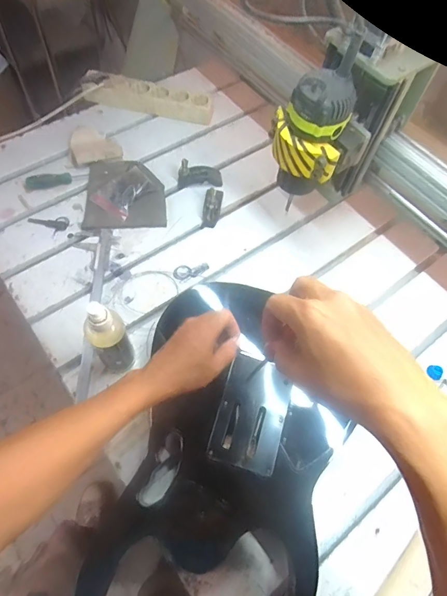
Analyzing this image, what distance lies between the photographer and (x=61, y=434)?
36.1 centimetres

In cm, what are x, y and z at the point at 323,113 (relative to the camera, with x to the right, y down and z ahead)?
(12.1, -22.5, 48.1)

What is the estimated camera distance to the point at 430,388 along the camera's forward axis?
0.260 m

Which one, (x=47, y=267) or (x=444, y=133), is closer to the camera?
(x=47, y=267)

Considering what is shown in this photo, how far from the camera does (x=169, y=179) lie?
2.643 ft

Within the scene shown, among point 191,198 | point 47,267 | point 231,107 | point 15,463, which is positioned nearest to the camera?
point 15,463

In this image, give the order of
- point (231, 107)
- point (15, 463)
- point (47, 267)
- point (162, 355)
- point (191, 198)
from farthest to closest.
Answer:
point (231, 107)
point (191, 198)
point (47, 267)
point (162, 355)
point (15, 463)

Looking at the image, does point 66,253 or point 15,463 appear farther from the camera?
point 66,253

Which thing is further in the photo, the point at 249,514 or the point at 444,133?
the point at 444,133

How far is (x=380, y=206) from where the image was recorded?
2.642ft

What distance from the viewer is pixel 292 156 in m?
0.536

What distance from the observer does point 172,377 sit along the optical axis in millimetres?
454

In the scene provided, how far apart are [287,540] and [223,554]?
77 mm

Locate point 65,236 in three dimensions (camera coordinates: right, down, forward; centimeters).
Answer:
(-28.6, -11.1, 71.5)

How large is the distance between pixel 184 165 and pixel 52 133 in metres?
0.304

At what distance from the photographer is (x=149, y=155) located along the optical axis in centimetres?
82.6

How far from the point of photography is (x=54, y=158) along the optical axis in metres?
0.798

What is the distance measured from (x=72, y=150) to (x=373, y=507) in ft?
2.625

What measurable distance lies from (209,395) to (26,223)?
475mm

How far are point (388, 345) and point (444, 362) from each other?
45.4cm

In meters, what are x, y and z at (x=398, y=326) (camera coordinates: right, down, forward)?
(0.301, 0.050, 0.681)

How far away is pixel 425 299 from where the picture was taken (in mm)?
713

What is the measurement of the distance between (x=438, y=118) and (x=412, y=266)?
0.488 metres
